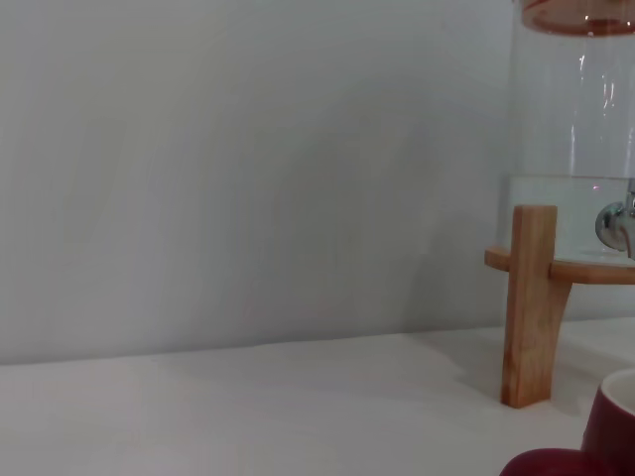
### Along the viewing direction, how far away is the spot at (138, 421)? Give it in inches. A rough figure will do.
15

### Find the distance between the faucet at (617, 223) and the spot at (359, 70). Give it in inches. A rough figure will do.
11

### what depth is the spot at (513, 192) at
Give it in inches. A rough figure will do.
18

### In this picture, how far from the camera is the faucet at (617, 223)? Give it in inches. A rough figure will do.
16

